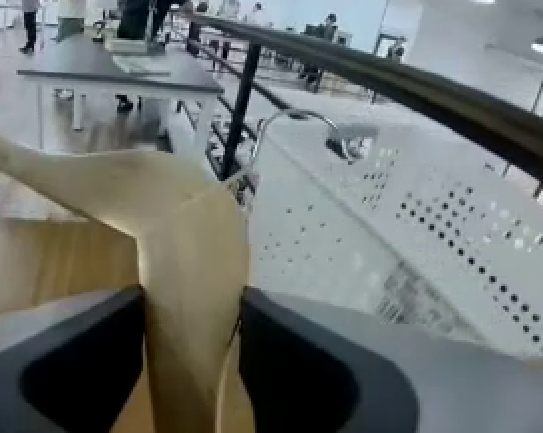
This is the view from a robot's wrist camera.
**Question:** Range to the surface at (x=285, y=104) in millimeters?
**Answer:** 989

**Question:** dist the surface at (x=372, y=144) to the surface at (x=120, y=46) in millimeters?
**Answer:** 1527

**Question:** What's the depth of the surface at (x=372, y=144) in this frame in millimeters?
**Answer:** 355

